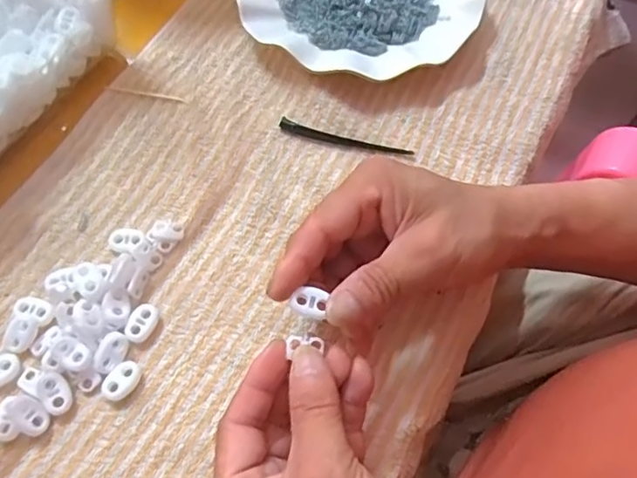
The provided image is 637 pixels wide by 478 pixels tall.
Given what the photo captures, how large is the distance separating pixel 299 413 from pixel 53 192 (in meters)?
0.216

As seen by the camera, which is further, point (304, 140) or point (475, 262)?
point (304, 140)

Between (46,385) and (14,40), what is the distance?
0.718 ft

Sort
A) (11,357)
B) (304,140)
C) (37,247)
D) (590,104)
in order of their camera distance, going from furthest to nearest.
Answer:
1. (590,104)
2. (304,140)
3. (37,247)
4. (11,357)

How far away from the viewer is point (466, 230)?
27.4 cm

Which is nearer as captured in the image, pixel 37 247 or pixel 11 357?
pixel 11 357

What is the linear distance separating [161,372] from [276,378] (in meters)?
0.082

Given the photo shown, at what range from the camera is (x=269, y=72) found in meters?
0.410

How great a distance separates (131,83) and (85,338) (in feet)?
0.601

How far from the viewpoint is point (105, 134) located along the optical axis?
0.383 metres

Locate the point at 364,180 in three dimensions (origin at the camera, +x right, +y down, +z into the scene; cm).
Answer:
(2.3, -2.9, 28.8)

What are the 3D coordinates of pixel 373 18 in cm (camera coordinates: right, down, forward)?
(4.0, -15.9, 41.6)

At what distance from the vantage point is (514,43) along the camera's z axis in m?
0.424

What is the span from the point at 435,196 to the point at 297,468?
140mm

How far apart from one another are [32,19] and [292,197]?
202 millimetres

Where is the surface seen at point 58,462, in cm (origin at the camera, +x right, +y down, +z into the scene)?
(-13.3, 11.5, 29.6)

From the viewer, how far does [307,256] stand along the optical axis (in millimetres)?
283

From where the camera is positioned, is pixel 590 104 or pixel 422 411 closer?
pixel 422 411

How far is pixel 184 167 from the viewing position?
14.71 inches

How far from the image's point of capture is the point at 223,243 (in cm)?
35.3

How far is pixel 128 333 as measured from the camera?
321mm

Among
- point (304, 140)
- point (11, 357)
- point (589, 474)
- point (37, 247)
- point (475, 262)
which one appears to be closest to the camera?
point (589, 474)

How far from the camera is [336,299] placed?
27.8 cm
